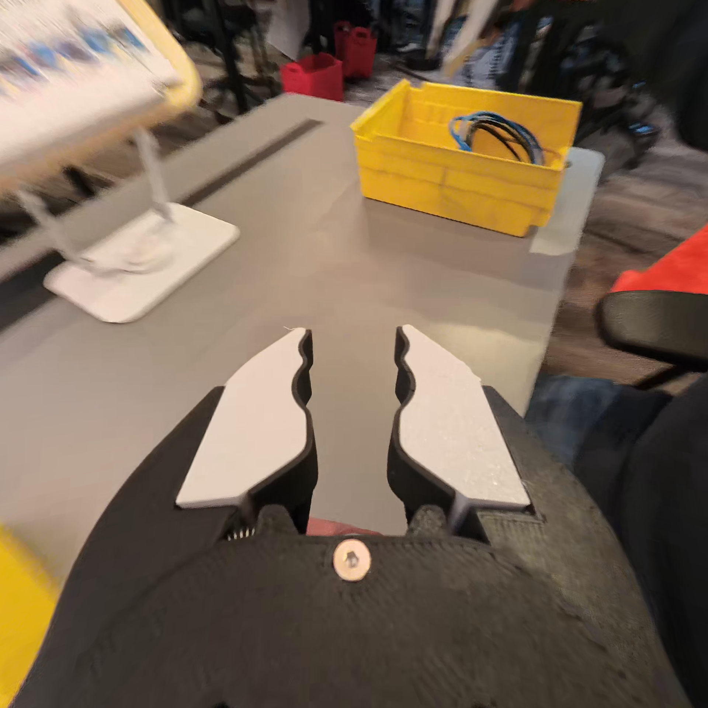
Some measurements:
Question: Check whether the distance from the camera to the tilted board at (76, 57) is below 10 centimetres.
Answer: nope

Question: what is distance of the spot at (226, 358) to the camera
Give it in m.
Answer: The camera is 0.34 metres from the spot at (226, 358).

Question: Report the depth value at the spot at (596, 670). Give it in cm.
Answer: It's about 4 centimetres away.

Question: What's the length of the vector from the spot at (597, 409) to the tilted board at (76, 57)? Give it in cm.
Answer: Approximately 63 centimetres.

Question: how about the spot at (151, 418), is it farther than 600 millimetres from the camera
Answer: nope

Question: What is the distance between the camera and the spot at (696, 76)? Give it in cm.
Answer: Estimated at 28 centimetres.

